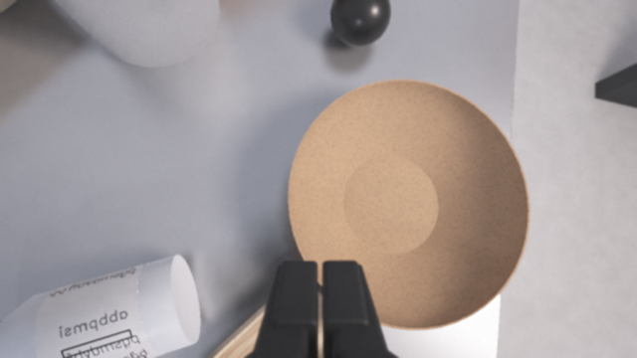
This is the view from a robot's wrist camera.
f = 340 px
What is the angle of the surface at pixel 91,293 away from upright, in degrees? 45
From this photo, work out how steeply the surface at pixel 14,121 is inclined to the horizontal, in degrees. 0
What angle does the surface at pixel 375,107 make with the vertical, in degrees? 42
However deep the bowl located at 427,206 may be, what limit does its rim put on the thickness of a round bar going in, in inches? 5.3
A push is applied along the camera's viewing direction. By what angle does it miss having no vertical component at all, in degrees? 78
